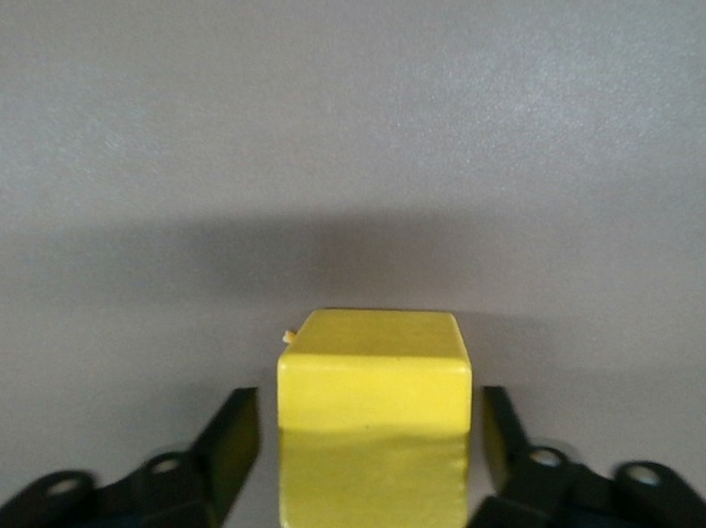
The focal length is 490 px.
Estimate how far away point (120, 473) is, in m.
0.179
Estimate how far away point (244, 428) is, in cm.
14.0
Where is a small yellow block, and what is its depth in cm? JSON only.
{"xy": [375, 382], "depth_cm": 11.9}
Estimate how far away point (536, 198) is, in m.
0.161
